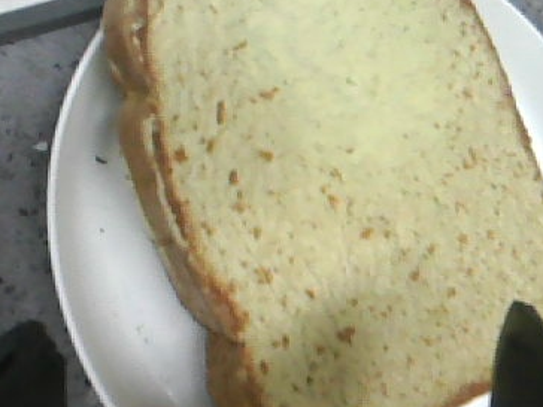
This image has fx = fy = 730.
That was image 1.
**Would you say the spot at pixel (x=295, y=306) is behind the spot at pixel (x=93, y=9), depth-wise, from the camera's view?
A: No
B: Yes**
A

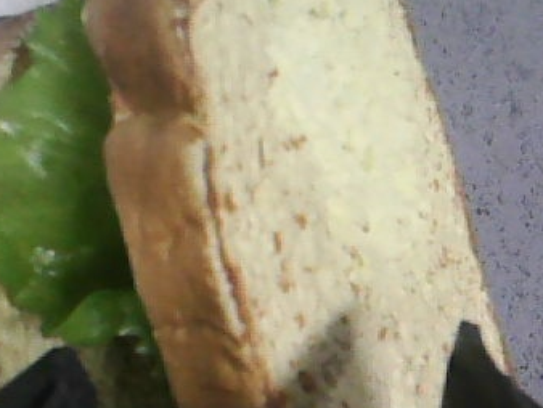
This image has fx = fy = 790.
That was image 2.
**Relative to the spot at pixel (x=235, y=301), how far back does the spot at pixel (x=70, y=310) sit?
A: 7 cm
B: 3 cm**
B

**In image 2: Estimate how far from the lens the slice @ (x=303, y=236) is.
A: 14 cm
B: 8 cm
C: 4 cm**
A

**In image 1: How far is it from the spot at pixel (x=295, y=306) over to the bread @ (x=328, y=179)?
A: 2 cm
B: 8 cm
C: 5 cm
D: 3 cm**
D

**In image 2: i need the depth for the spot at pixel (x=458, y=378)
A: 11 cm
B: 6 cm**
A

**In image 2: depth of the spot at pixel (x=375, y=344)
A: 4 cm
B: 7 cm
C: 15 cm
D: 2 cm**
C

